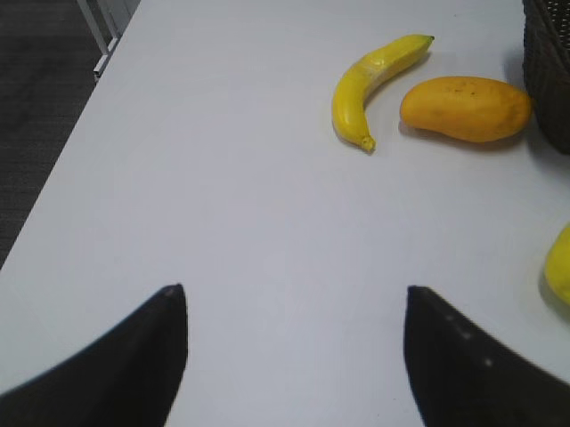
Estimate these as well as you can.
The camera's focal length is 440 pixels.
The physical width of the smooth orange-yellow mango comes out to 2.2in.
